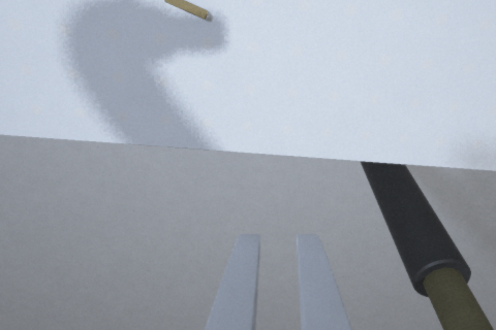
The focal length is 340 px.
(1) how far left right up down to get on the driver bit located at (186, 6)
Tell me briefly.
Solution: Roughly 9.2 cm to the left and 2.6 cm up.
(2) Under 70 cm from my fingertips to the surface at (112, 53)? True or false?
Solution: True
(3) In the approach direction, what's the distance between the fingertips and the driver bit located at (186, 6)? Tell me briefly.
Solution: Roughly 27.2 cm ahead of the tips.
